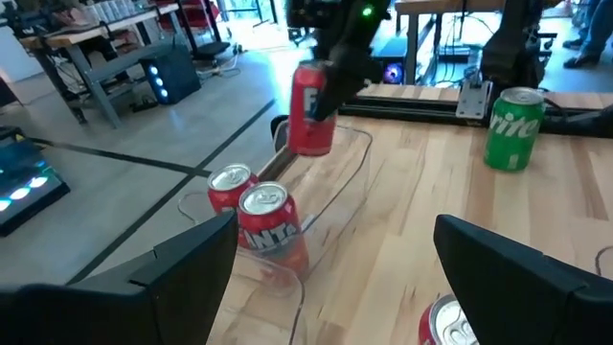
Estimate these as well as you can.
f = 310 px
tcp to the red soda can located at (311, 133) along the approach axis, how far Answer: About 305 millimeters, forward only.
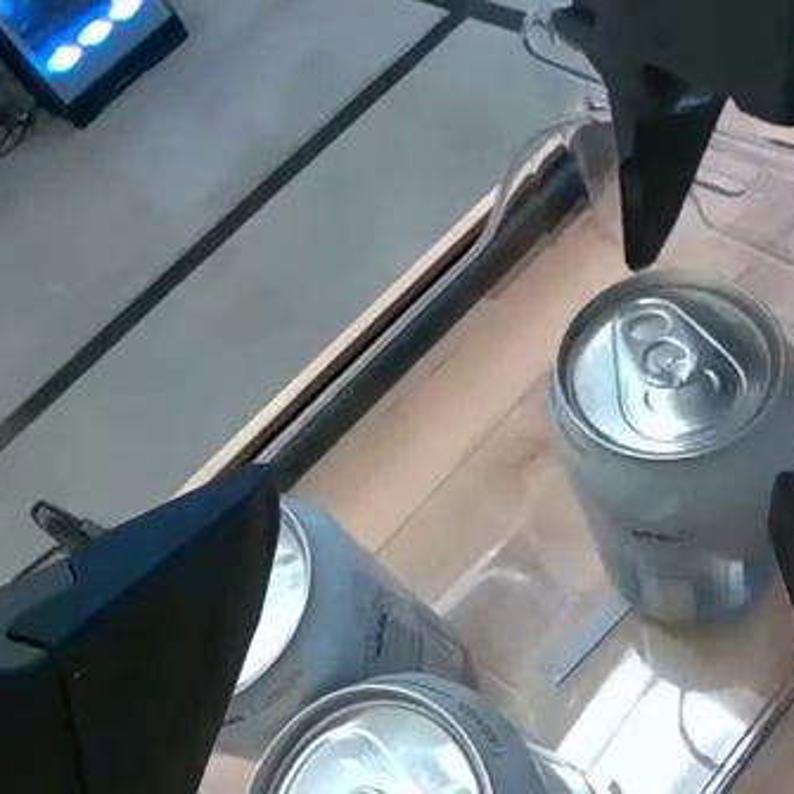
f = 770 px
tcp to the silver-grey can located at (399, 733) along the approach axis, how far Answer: About 27 millimeters, forward only.
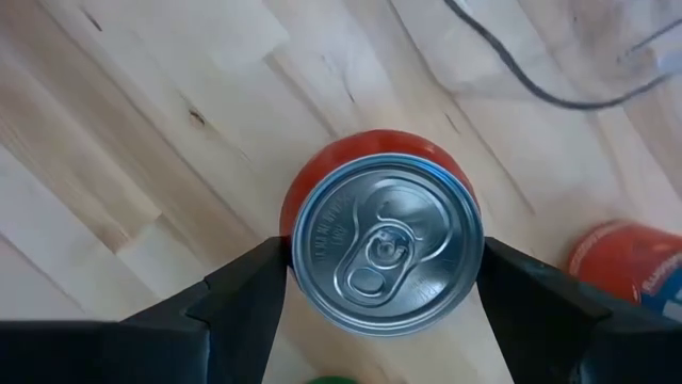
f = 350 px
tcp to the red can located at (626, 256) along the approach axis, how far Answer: About 70 millimeters, forward only.
